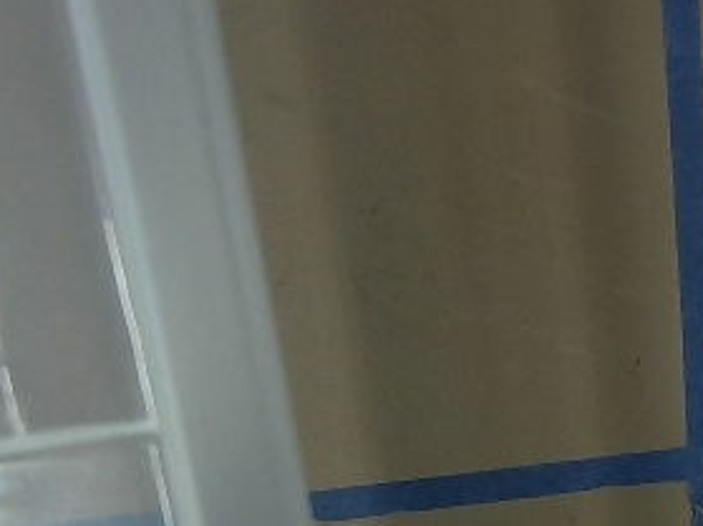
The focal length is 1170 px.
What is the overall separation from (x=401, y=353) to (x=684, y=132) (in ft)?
0.324

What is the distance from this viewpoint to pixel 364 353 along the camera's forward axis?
328mm

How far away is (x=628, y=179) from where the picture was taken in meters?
0.317

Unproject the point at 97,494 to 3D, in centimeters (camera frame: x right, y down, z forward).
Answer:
(-7.1, 6.5, 33.8)

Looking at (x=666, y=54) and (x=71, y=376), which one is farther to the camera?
(x=71, y=376)

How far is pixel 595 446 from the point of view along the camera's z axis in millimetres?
332

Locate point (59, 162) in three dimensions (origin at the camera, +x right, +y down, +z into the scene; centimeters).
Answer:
(-7.5, -2.6, 32.1)

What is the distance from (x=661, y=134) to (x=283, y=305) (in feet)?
0.372

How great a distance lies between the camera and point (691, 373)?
0.327 m

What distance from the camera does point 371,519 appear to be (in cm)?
33.8

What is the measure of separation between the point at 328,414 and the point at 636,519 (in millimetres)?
96

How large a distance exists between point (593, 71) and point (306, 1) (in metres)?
0.077

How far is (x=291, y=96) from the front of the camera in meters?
0.316

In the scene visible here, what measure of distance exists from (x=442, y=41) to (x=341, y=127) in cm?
3.5

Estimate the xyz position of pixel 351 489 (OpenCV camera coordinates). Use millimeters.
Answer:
(0, 65, 336)

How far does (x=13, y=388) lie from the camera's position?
13.10 inches

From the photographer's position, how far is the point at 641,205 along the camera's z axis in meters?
0.318

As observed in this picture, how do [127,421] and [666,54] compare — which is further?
[127,421]

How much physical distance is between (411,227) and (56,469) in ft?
0.394

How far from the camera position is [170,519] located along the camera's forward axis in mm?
339
